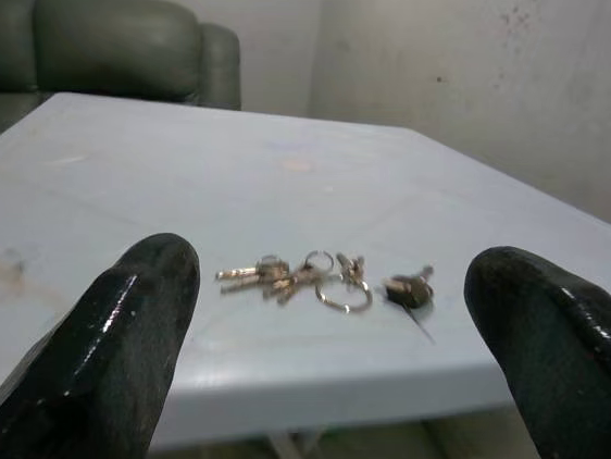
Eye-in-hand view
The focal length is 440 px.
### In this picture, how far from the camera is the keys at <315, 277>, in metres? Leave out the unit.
0.35

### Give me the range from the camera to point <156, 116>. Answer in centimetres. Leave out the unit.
81

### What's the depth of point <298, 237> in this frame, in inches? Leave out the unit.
16

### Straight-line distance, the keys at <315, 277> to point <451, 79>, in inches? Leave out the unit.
35

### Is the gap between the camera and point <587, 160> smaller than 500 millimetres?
No

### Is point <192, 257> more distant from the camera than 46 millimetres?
Yes

